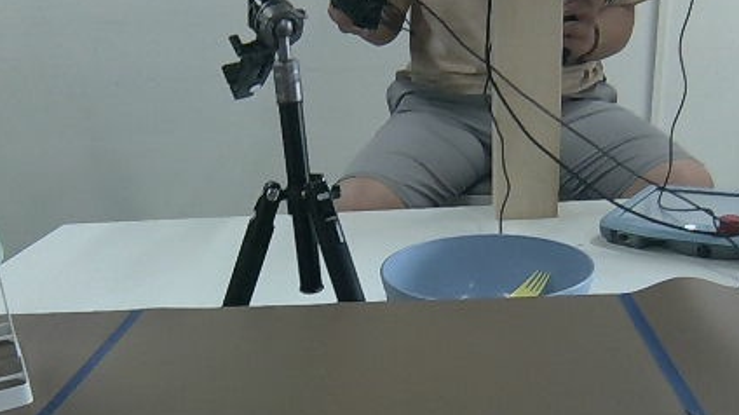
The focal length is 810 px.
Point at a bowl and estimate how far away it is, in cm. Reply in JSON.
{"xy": [478, 265], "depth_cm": 83.2}
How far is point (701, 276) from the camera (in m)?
0.956
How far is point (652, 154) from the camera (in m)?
1.377
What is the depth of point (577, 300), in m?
0.639
